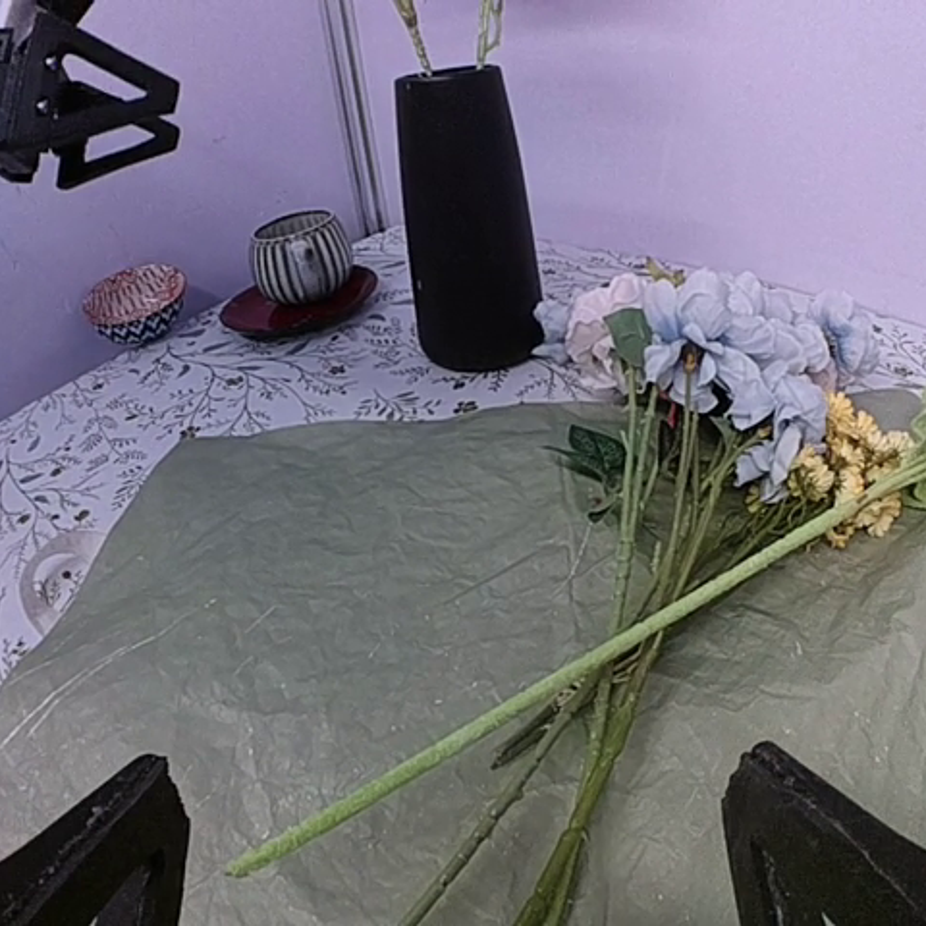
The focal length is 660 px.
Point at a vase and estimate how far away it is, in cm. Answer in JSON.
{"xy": [475, 280], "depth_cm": 43.5}
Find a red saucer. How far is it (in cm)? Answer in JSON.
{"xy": [261, 319], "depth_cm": 59.6}
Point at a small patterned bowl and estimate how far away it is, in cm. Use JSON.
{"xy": [132, 307], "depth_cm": 62.2}
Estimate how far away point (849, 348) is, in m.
0.346
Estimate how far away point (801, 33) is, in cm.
40.8
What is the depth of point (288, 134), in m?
0.745
